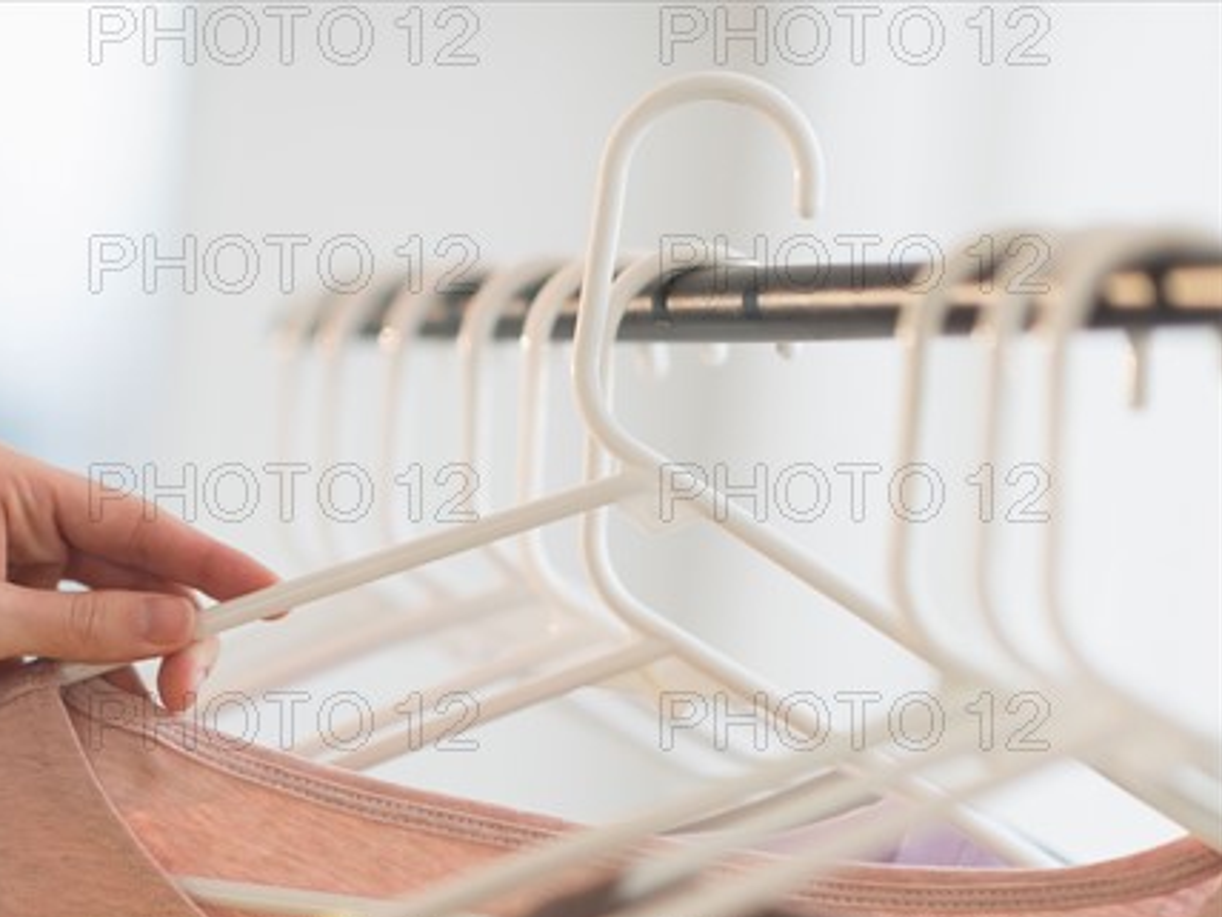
Checking: how far is the white plastic hanger at (589, 327) from my camera right now? Tell me briefly.
Answer:
Maybe 102.1 cm.
